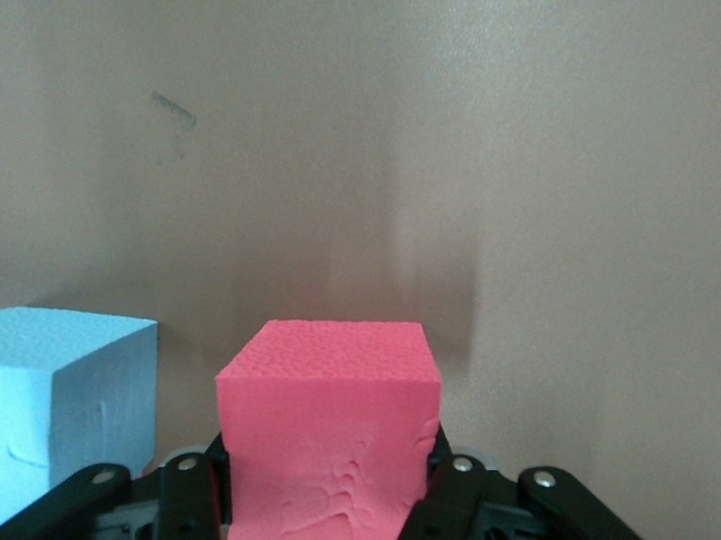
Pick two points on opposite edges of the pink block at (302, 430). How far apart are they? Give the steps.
Physical size ≈ 5.7 cm
Opposite edges: (222, 430), (436, 430)
Size in pixels = 436 − 222 = 214 px
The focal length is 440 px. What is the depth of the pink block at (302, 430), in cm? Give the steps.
Distance = focal length × physical size / size in pixels = 440 × 5.7 / 214 = 11.7 cm
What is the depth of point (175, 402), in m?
0.18
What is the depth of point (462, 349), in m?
0.17
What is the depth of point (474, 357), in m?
0.17
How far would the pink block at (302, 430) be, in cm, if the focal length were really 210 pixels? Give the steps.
Distance = focal length × physical size / size in pixels = 210 × 5.7 / 214 = 5.6 cm
